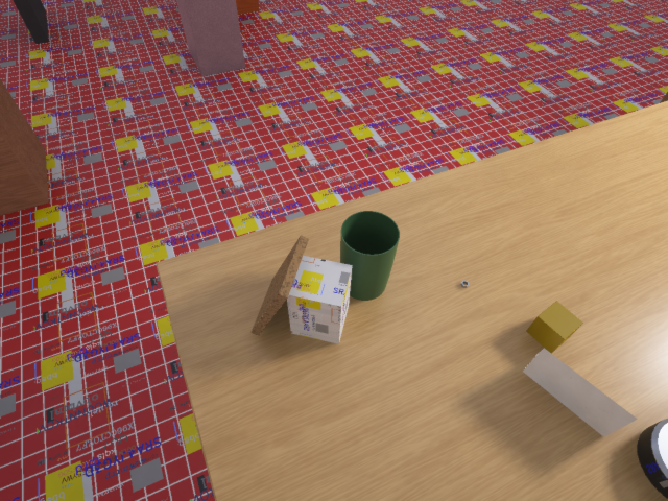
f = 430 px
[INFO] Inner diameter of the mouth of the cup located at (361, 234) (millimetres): 69
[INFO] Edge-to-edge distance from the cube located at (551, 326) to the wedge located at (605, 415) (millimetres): 15
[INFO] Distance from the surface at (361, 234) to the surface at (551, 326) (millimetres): 260
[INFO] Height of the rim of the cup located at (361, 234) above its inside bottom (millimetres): 104
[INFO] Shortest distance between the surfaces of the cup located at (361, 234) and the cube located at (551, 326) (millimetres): 188
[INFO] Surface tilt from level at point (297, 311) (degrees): 90
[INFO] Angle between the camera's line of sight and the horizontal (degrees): 52
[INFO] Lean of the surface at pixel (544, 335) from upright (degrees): 0
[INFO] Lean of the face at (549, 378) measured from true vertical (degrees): 0
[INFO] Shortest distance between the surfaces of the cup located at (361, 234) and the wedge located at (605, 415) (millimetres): 195
